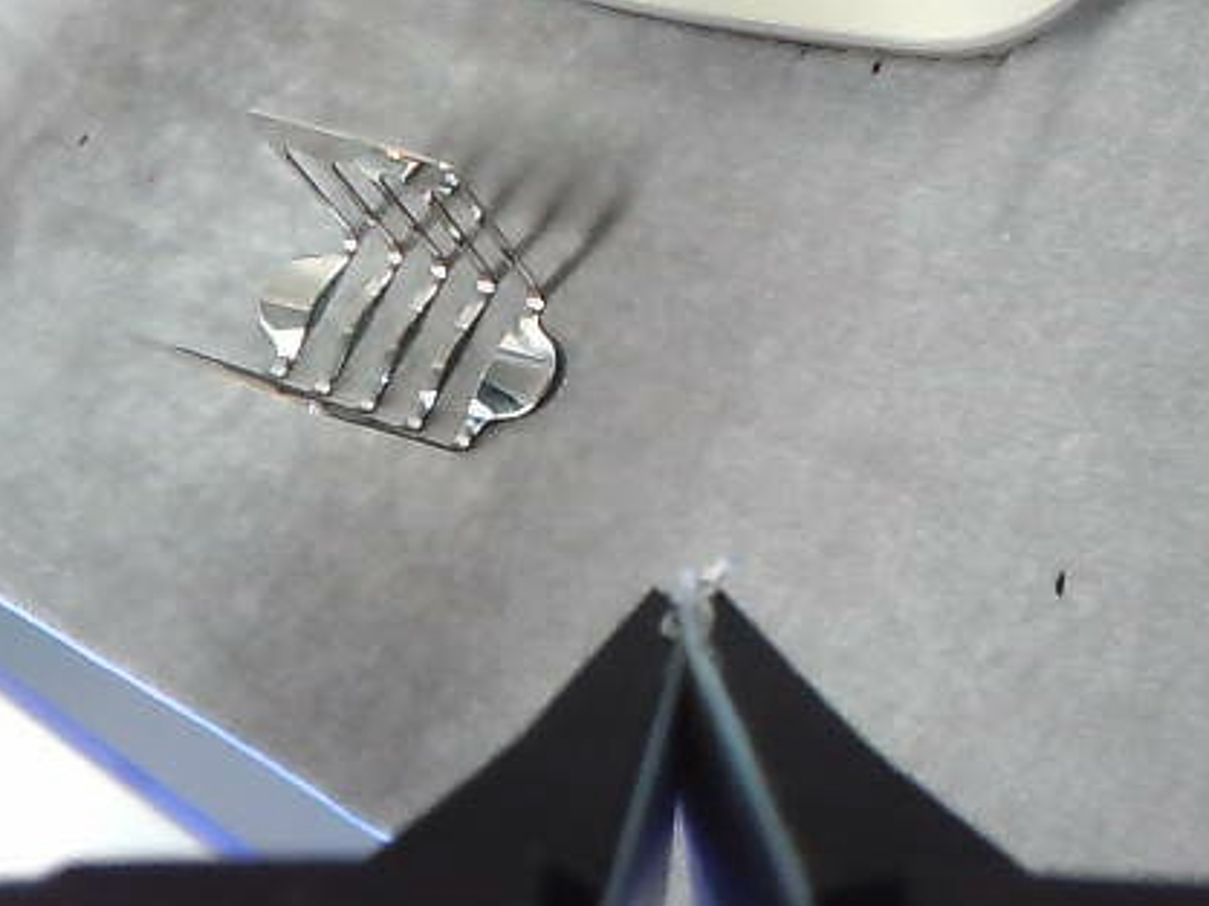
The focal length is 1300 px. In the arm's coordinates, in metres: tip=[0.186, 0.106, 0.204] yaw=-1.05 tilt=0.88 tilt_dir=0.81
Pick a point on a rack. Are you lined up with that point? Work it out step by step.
Rack: at (403, 282)
Where the gripper would land, going straight down: (974, 841)
Gap right in the image ≈ -0.167 m
Gap up in the image ≈ 0.172 m
Image right, in the arm's axes = (cos(yaw), sin(yaw)) = (cos(-1.05), sin(-1.05)) = (0.498, -0.867)
Image up, in the arm's axes = (-sin(yaw), cos(yaw)) = (0.867, 0.498)
Move = gap right × image right + gap up × image up = -0.167 × (0.498, -0.867) + 0.172 × (0.867, 0.498) = (0.066, 0.230) m
New position = tip + move = (0.186, 0.106) + (0.066, 0.230) = (0.252, 0.336) m
Length of the move = √(0.066² + 0.230²) = 0.239 m
Lined up (within 0.02 m)? 0.239 ≥ 0.02, so no
